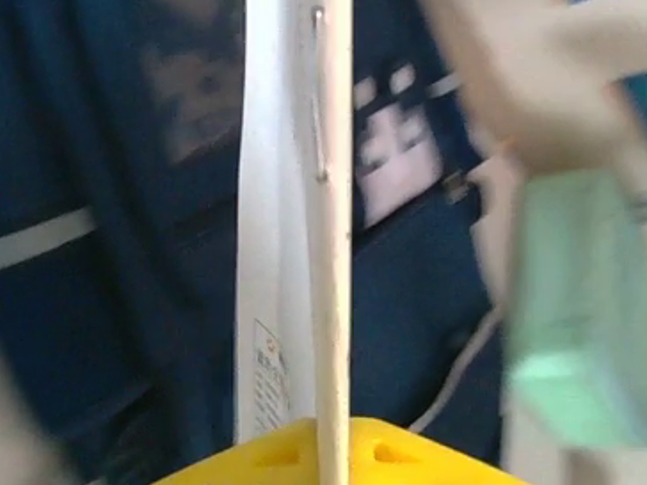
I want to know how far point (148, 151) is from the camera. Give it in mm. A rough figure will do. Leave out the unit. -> 281
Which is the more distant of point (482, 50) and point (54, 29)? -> point (482, 50)
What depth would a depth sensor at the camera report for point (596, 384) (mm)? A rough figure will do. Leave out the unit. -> 646
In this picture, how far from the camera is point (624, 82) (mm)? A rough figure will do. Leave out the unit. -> 677
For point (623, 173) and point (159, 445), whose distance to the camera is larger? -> point (623, 173)
